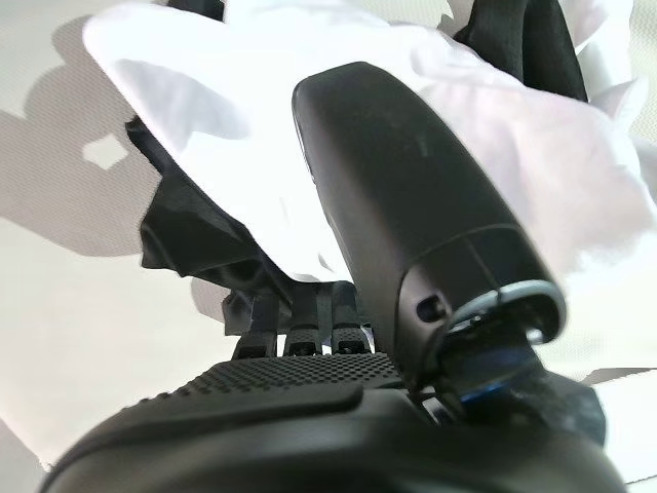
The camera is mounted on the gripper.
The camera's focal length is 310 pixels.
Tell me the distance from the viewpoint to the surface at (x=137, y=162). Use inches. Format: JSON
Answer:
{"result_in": 11.6}
